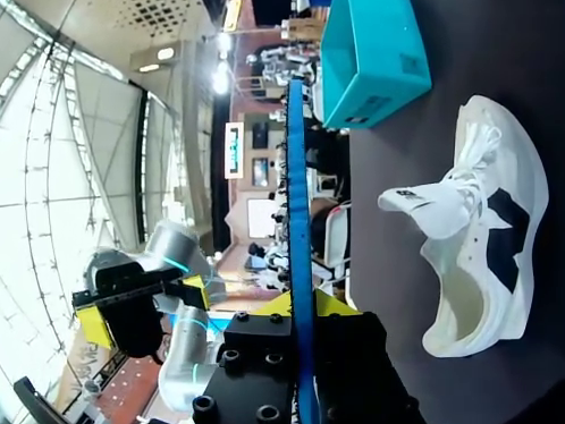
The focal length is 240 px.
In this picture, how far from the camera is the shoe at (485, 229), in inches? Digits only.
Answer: 6
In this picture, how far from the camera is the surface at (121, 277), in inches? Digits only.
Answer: 9
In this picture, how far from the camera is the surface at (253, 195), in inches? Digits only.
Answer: 267
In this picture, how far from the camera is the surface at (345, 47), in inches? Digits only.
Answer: 24
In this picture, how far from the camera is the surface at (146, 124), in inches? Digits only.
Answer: 231
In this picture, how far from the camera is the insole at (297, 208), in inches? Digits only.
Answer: 3
